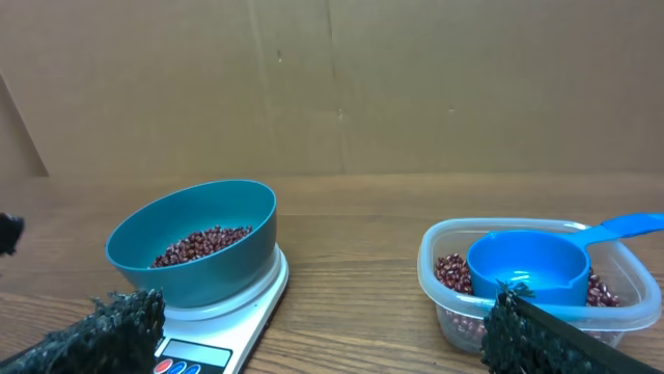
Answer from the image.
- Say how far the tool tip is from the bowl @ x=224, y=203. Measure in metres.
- Roughly 0.352 m.
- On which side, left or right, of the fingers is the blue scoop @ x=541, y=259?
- Right.
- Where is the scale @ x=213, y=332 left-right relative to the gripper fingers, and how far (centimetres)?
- Left by 10.7 cm.
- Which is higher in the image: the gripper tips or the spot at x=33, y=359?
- The gripper tips.
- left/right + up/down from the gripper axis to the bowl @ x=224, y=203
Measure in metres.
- Left by 0.133 m, then down by 0.124 m.
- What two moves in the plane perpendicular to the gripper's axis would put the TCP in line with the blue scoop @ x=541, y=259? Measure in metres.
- Right by 0.188 m, then down by 0.112 m.
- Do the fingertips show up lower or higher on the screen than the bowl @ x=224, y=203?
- Lower.
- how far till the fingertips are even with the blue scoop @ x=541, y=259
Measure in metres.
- Roughly 0.174 m.
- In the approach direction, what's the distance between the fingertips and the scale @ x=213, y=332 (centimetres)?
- Roughly 15.0 cm.
